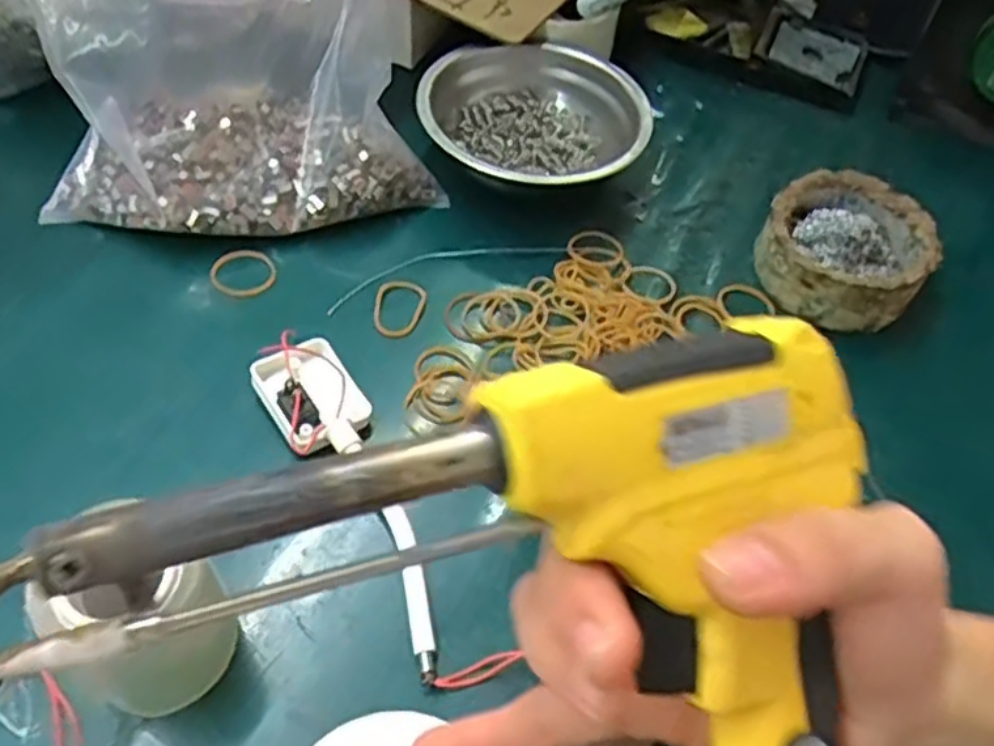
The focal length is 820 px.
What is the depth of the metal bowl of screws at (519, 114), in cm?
46.9
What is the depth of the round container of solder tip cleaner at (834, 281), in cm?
42.7
